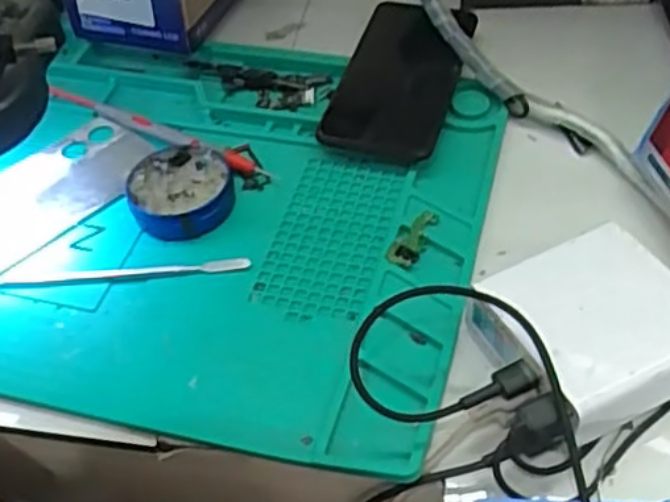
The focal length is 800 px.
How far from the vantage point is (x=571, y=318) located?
369 mm

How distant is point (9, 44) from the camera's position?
15.38 inches

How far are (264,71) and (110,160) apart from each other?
12.4 centimetres

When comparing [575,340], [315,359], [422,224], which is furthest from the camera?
[422,224]

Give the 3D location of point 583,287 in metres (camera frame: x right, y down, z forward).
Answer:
(0.119, 0.018, 0.380)

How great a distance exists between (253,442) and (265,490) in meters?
0.045

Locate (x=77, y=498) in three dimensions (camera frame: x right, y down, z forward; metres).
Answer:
(-0.147, 0.141, 0.447)

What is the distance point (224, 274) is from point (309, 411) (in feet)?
0.344

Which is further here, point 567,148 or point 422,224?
point 567,148

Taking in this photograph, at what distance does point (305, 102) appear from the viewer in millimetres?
542

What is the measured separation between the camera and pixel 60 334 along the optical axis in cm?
42.8

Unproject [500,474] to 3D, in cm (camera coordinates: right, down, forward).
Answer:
(7.4, 10.1, 35.4)

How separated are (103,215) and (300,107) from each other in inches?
5.88

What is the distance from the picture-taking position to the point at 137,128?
0.525m

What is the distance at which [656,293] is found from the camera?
0.375 meters

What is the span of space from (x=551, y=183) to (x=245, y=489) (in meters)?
0.257

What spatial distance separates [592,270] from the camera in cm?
38.7

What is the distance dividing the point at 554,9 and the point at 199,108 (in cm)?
27.8

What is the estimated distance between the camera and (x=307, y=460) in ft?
1.190

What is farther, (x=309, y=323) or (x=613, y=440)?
(x=309, y=323)

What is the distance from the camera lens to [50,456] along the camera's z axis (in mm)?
413

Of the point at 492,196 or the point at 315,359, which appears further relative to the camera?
the point at 492,196

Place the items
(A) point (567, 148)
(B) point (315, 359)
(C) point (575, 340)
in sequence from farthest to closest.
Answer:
1. (A) point (567, 148)
2. (B) point (315, 359)
3. (C) point (575, 340)
